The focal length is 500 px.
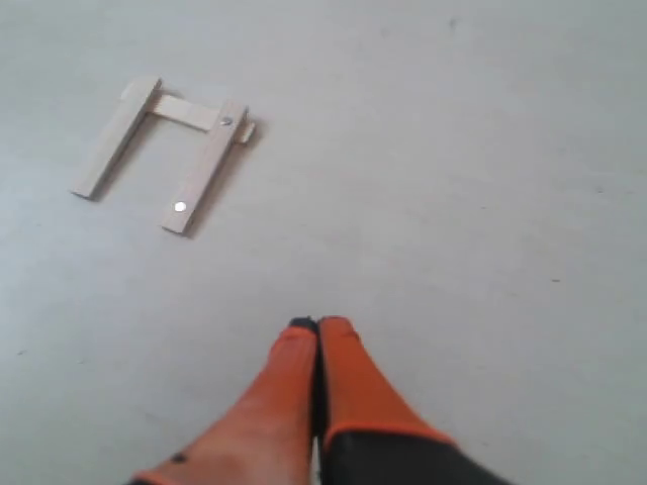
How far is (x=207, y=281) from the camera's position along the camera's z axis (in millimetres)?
325

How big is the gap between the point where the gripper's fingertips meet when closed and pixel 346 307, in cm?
19.4

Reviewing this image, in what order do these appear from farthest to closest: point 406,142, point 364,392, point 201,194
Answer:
point 406,142 > point 201,194 > point 364,392

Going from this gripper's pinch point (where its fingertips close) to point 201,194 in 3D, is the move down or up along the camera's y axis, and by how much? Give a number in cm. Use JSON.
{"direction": "up", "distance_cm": 5.0}

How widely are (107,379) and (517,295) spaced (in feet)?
0.833

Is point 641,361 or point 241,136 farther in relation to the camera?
point 241,136

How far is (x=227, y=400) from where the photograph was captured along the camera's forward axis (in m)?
0.291

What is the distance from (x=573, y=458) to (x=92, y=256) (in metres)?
0.314

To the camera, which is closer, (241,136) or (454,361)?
(454,361)

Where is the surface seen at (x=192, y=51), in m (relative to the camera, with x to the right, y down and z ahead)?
(-0.109, -0.143, 0.421)

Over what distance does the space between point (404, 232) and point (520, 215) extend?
0.257 ft

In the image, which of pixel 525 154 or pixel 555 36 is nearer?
pixel 525 154

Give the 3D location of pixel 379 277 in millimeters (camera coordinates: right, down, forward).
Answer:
(37, 36, 321)

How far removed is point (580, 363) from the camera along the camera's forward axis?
29.1 cm

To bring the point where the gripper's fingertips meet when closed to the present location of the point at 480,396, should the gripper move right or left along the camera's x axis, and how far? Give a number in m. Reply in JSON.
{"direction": "right", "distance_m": 0.090}

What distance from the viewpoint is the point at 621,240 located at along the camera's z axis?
1.066ft

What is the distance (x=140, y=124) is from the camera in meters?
0.387

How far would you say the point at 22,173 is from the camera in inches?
14.57

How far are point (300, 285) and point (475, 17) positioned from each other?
0.281 meters

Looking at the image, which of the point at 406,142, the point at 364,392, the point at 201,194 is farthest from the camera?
the point at 406,142

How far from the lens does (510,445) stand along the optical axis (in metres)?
0.273

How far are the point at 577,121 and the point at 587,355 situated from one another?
0.571ft

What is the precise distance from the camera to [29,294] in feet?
1.071

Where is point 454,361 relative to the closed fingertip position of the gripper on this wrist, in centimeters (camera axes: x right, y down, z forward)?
(7.8, 5.1, 17.4)

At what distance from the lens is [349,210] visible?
0.344 metres

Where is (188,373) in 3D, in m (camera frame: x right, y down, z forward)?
(-0.080, 0.091, 0.299)

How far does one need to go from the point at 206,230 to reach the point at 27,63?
0.232 m
